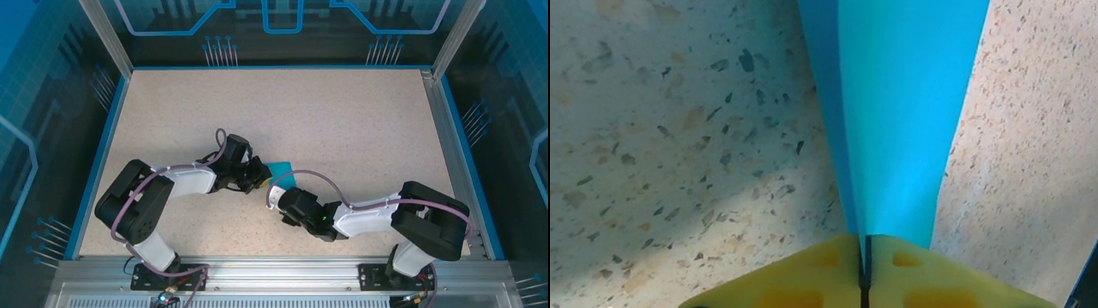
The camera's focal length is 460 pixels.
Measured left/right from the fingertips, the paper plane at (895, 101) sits 0.3 inches to the right.
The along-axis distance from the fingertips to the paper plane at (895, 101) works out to 1.5 inches.
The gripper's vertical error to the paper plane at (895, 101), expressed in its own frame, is 0.6 inches up.
